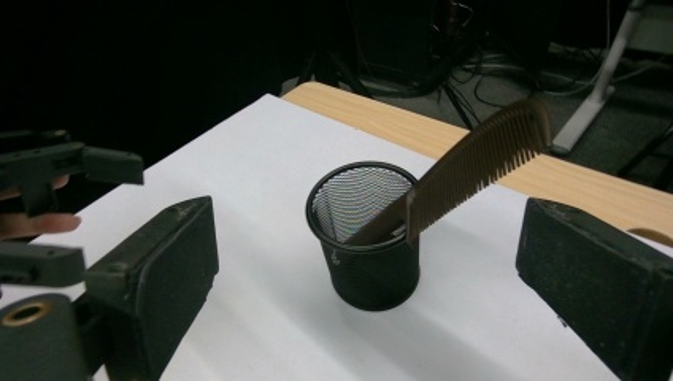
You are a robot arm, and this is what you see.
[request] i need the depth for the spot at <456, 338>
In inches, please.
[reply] roughly 10.7 in
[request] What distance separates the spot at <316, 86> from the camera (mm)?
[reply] roughly 634 mm
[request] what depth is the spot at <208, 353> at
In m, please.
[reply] roughly 0.294 m
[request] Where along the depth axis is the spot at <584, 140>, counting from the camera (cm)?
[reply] roughly 132.0 cm
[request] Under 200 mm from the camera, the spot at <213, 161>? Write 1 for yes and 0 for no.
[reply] 0
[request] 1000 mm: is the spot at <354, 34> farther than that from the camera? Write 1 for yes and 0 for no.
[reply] 1
